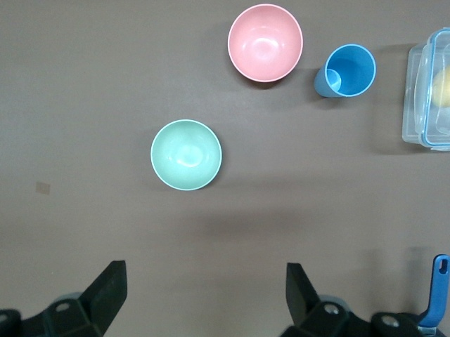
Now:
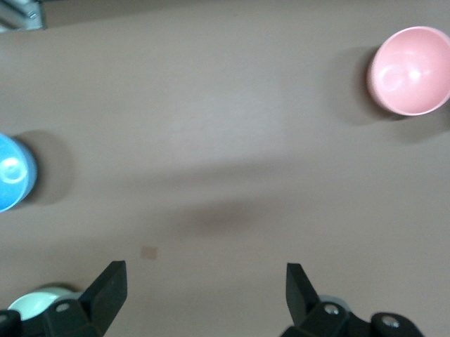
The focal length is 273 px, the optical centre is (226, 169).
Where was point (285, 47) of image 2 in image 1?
[165, 15]
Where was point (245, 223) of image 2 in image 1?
[125, 169]
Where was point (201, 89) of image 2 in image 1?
[91, 48]
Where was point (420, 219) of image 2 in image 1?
[281, 179]
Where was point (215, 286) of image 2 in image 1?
[98, 222]
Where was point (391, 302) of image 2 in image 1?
[252, 251]
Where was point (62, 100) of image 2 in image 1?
out of view
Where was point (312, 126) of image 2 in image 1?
[186, 87]
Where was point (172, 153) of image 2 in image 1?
[65, 102]
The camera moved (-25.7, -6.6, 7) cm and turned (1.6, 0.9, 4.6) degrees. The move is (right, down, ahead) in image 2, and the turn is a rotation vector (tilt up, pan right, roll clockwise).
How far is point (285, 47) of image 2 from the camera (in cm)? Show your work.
In image 1: (165, 15)
Lens distortion: small
Without the rotation = (165, 15) rotated by (-1.6, -0.9, -4.6) degrees = (150, 30)
Shift in x = 150 - 285 = -135 px
Pixels from centre = 150 - 226 = -76 px
Depth = (focal length · move right - pixels from centre · move ahead) / shift = (273 · (-25.7) - (-76) · 7) / (-135) = (-7016.1 - (-532)) / (-135) = -6484.1 / (-135) = 48.0 cm
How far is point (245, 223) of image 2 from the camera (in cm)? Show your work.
In image 1: (125, 169)
Lens distortion: small
Without the rotation = (125, 169) rotated by (-1.6, -0.9, -4.6) degrees = (121, 185)
Shift in x = 121 - 245 = -124 px
Pixels from centre = 121 - 226 = -105 px
Depth = (focal length · move right - pixels from centre · move ahead) / shift = (273 · (-25.7) - (-105) · 7) / (-124) = (-7016.1 - (-735)) / (-124) = -6281.1 / (-124) = 50.7 cm
